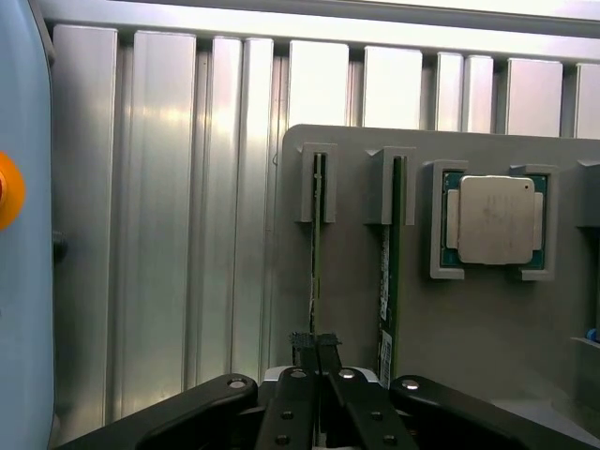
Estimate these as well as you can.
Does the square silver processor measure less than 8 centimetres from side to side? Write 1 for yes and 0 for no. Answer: 1
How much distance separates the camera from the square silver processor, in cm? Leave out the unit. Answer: 17.9
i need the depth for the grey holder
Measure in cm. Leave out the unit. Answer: 18.9
